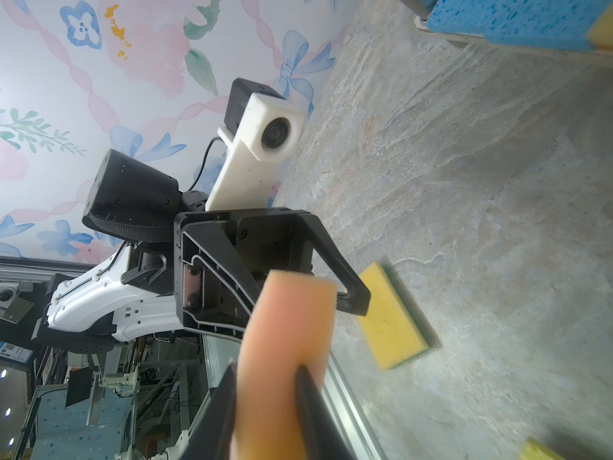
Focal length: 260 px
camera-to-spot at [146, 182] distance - 195 mm
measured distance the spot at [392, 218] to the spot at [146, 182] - 325 mm
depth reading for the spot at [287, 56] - 571 mm
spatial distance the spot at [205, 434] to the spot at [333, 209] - 453 mm
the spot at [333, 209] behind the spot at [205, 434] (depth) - 440 mm
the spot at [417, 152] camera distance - 384 mm
